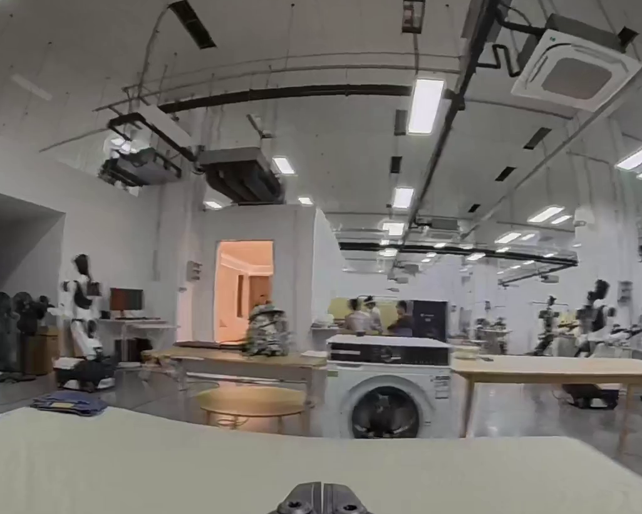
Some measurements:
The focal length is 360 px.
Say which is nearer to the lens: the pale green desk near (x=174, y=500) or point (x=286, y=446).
pale green desk near (x=174, y=500)

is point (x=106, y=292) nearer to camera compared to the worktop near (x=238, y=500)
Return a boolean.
False

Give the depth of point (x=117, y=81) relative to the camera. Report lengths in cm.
591.5

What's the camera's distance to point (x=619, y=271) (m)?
5.186

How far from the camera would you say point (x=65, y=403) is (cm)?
100.6

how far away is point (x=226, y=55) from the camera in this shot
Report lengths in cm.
563.2

